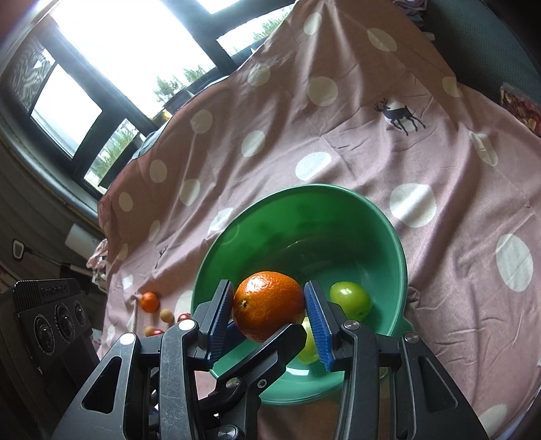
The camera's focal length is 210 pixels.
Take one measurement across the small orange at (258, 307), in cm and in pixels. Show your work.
Real size ≈ 4.3 cm
Endpoints: (234, 320), (300, 287)
Size in the image = √((300 - 234)² + (320 - 287)²) = 74 px
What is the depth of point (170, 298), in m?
0.372
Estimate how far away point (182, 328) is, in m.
0.074
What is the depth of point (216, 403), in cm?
6.0
